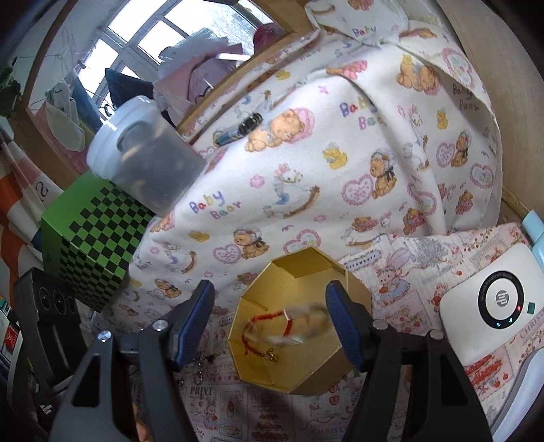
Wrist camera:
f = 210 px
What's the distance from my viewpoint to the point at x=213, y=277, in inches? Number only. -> 8.6
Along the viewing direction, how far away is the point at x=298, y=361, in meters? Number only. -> 0.151
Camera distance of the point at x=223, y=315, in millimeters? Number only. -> 263
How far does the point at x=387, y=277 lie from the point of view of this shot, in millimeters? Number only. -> 155
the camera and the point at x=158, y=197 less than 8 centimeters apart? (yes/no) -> no
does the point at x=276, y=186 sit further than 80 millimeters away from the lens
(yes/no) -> yes
